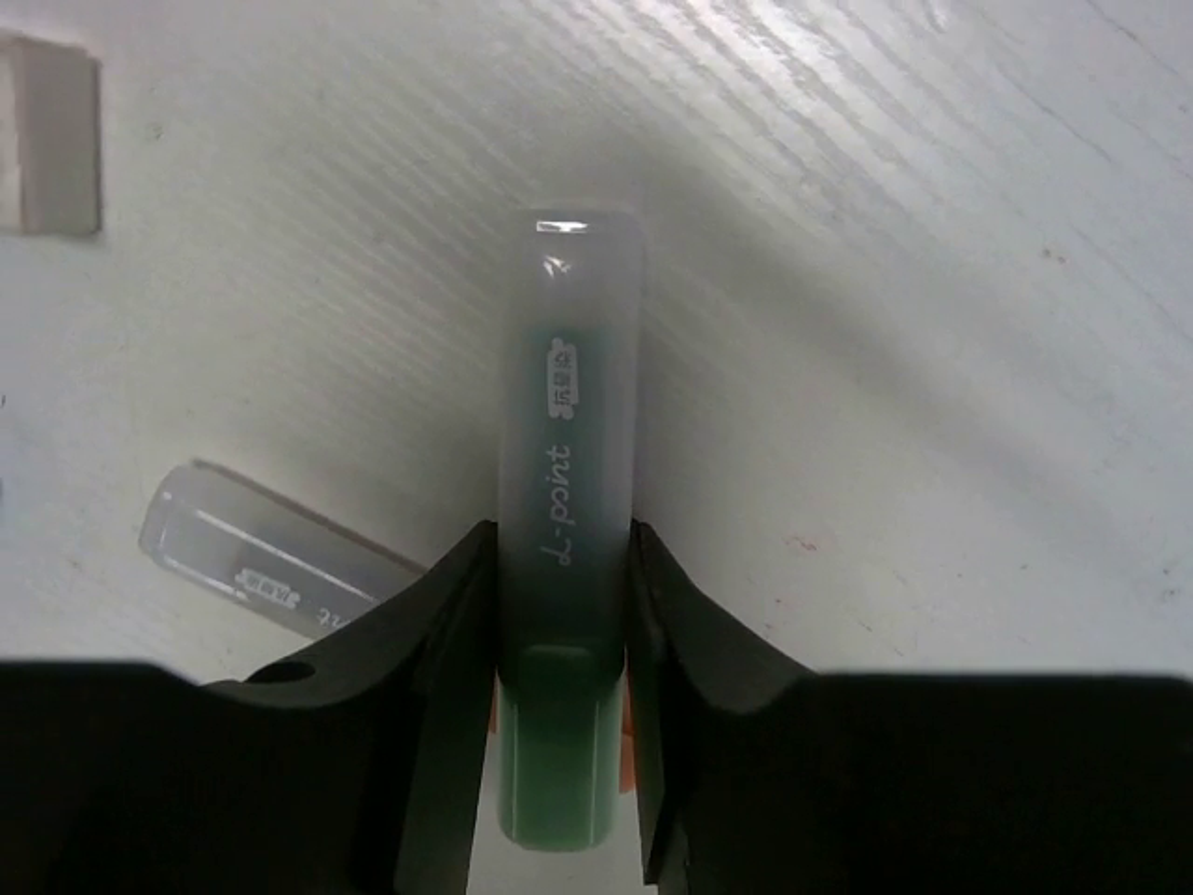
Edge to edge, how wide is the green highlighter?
2.2 cm
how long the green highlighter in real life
11.7 cm
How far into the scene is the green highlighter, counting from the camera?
11.4 cm
